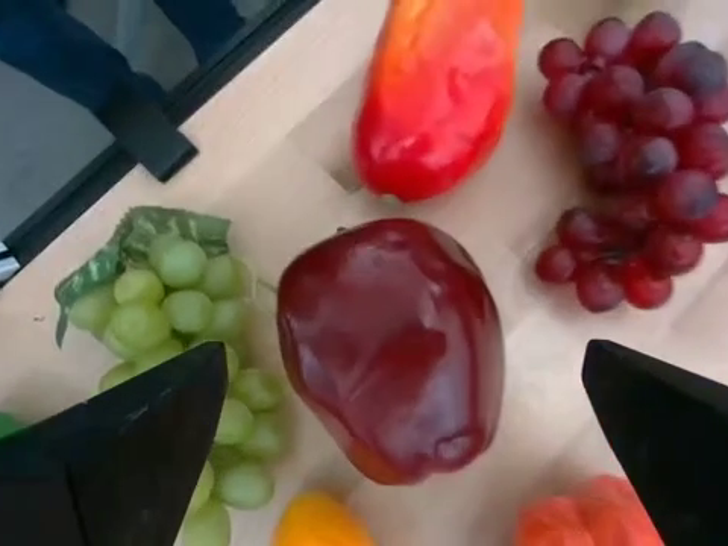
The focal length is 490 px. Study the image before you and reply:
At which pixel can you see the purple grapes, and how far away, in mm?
(643, 144), 177 mm

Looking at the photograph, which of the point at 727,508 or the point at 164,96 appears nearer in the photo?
the point at 727,508

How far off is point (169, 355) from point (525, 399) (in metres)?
0.14

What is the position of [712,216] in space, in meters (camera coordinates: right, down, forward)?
(0.123, -0.020, 0.175)

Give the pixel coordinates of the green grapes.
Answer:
[181,342]

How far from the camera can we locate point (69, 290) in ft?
0.63

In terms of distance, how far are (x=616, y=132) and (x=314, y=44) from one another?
0.496ft

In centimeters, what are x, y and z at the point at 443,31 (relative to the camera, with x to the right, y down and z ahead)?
(3.0, -9.2, 18.7)

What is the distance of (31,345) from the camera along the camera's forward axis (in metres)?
0.23

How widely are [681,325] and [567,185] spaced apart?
0.249 feet

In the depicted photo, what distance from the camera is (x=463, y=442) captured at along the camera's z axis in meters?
0.15

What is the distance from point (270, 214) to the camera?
0.764 ft

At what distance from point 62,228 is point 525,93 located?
0.771 feet

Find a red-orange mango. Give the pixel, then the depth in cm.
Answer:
(436, 84), 18.4 cm

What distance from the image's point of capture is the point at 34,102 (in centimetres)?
108.9

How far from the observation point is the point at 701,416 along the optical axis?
2.93 inches

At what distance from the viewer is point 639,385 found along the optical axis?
88mm

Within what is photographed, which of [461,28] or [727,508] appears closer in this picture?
[727,508]

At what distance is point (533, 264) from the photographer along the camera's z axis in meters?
0.22

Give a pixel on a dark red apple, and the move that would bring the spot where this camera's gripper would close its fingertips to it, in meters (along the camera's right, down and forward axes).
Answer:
(392, 348), offset (0.000, 0.004, 0.043)
